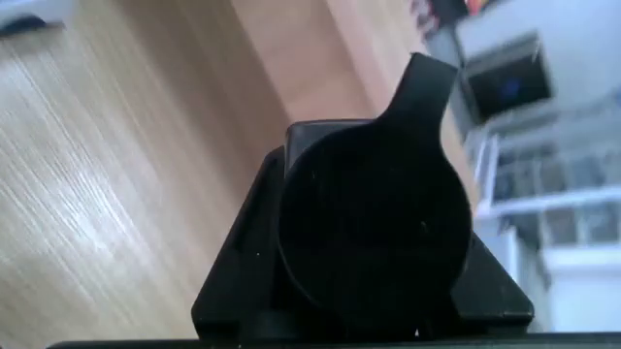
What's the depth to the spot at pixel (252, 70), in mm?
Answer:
512
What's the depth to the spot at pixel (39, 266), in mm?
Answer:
291
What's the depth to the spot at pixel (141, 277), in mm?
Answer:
351
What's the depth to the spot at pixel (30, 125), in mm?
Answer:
306
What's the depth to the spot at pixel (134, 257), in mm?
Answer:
351
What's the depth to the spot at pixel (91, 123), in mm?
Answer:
346
